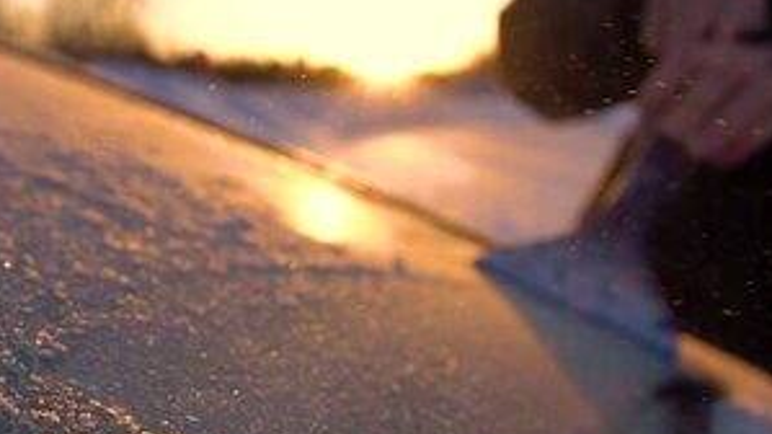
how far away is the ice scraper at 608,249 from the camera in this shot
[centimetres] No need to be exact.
Roughly 69 cm.
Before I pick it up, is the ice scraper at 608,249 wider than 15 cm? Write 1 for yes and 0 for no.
0
